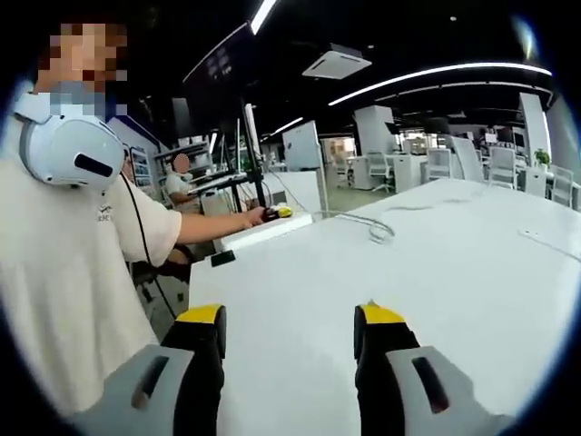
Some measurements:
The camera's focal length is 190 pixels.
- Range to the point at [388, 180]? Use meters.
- approx. 3.578 meters
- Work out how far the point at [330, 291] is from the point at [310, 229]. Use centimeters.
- approx. 22.3 centimeters
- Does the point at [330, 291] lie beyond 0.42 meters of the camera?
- no
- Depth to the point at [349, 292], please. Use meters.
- approx. 0.215 meters
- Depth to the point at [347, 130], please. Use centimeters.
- approx. 524.0 centimeters
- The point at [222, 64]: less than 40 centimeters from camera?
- no
